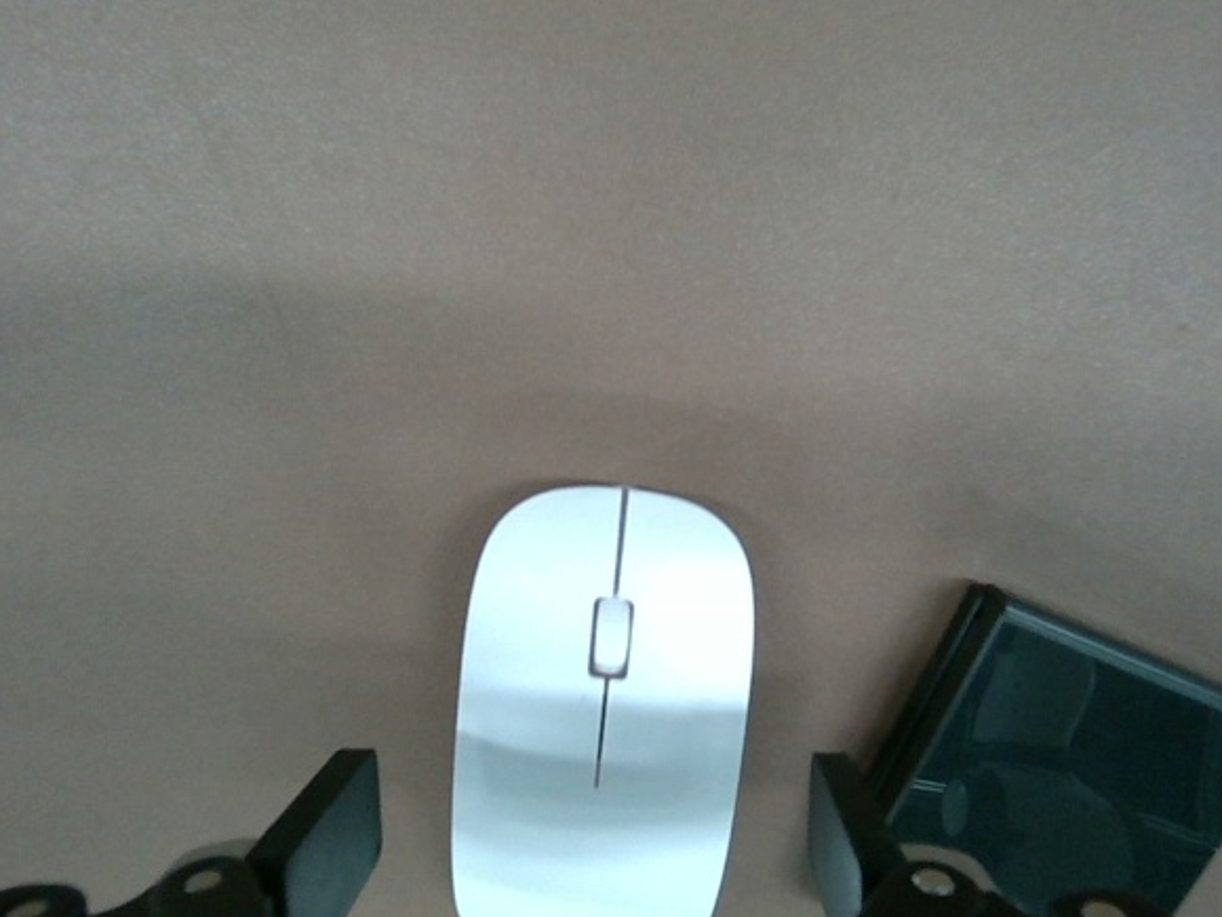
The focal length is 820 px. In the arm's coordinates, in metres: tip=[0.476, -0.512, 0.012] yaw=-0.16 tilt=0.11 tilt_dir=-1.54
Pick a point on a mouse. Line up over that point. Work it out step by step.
Mouse: pixel (603, 717)
Spot straight below the gripper: (593, 811)
Gap right in the picture ≈ 0.003 m
Gap up in the picture ≈ 0.024 m
Picture right, in the arm's axes = (cos(yaw), sin(yaw)) = (cos(-0.16), sin(-0.16)) = (0.987, -0.159)
Picture up, in the arm's axes = (-sin(yaw), cos(yaw)) = (0.159, 0.987)
Move = gap right * picture right + gap up * picture up = 0.003 * (0.987, -0.159) + 0.024 * (0.159, 0.987) = (0.007, 0.023) m
Goal = tip + move = (0.476, -0.512) + (0.007, 0.023) = (0.483, -0.489) m
Length of the move = sqrt(0.007^2 + 0.023^2) = 0.024 m
Lined up already (within 0.02 m)? 0.024 >= 0.02, so no
